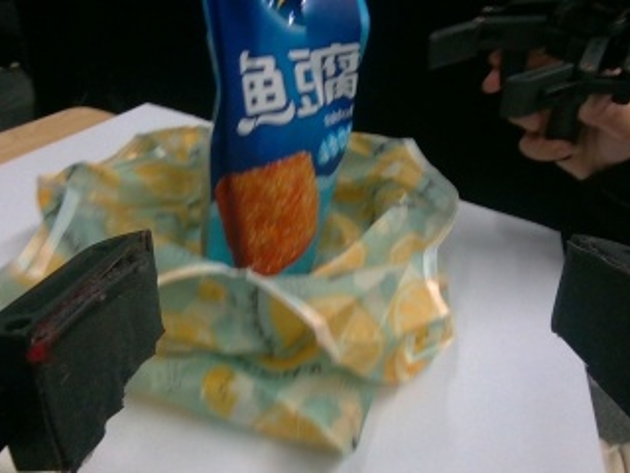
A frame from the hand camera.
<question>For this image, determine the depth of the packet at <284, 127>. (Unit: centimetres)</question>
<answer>23.8</answer>
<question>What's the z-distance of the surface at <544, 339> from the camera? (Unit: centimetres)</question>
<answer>31.0</answer>
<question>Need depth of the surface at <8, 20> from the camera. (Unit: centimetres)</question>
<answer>131.4</answer>
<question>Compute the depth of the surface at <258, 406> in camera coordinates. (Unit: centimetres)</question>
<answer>20.5</answer>
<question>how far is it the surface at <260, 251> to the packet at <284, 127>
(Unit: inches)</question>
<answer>3.0</answer>
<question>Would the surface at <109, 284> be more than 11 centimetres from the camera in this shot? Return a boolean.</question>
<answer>False</answer>
